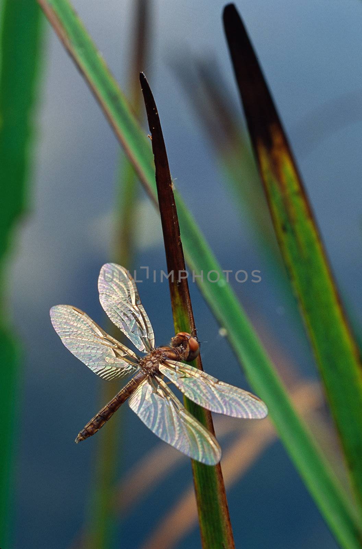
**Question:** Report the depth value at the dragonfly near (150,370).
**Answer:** 13.4 cm

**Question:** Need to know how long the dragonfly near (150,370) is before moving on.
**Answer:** 5.2 cm

